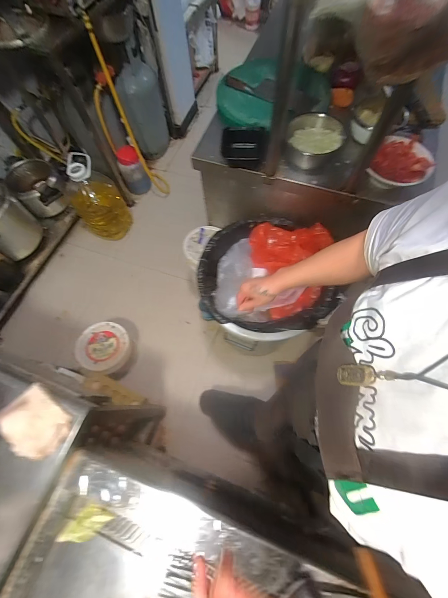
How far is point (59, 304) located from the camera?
1633mm

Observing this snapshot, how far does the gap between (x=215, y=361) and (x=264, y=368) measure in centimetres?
27.6

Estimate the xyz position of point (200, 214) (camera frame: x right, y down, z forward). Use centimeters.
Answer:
(-18.7, -68.3, 210.7)

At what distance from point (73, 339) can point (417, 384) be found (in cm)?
167.9

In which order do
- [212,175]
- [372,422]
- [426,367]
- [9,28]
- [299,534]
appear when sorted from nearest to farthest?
[426,367], [372,422], [299,534], [212,175], [9,28]

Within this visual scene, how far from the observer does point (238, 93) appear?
100.4 cm

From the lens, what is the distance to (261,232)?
40.30 inches

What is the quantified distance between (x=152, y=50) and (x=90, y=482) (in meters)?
2.486

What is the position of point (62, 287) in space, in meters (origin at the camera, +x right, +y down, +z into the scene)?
(-1.044, -0.074, 1.684)

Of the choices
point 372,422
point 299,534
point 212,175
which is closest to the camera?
point 372,422

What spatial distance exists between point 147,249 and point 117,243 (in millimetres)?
213

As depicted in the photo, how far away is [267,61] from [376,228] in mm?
1022

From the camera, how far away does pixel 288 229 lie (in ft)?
3.371

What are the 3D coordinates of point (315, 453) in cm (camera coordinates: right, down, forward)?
(15.6, 26.2, 44.2)

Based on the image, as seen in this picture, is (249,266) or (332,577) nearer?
(332,577)

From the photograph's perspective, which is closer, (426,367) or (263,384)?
(426,367)

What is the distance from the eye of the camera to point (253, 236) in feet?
3.381

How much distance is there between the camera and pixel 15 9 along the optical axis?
122.8cm

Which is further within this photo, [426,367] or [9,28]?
[9,28]

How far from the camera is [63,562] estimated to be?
0.542 m

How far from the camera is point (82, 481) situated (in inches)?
21.87

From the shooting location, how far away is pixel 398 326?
8.96 inches

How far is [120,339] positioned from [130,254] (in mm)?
872
